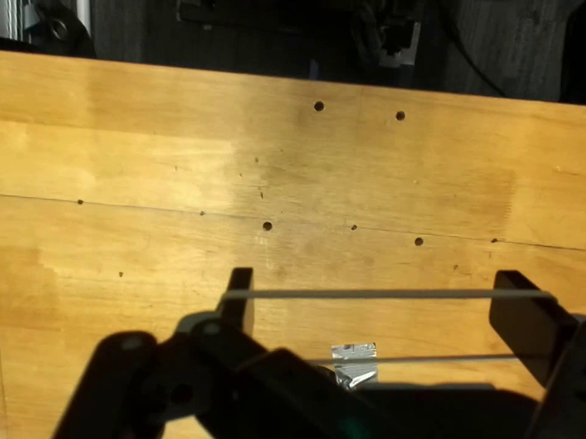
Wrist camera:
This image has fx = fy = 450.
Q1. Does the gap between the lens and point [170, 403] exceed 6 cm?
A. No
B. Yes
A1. B.

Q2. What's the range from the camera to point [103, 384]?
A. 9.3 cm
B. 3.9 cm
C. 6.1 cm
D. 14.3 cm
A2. A.

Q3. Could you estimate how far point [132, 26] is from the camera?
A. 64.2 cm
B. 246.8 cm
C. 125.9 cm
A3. C.

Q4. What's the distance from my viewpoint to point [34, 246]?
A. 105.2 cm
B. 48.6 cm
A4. B.

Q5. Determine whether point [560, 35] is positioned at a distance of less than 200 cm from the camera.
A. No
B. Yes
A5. B.

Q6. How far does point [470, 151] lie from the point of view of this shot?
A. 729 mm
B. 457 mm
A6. B.

